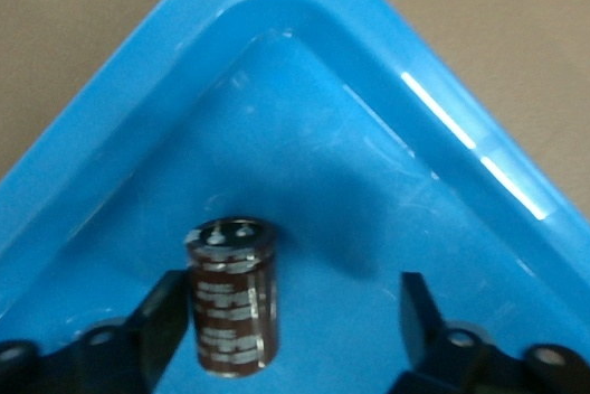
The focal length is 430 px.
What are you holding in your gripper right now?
Nothing, the jaws are open

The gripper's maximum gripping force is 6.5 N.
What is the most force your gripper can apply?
My gripper can apply at most 6.5 N.

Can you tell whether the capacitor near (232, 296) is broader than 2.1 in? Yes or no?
no

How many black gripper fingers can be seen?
Two black gripper fingers can be seen.

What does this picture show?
A dark brown cylindrical capacitor with pale printing stands in a shiny blue plastic tray on a tan surface.

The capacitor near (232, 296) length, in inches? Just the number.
1.9

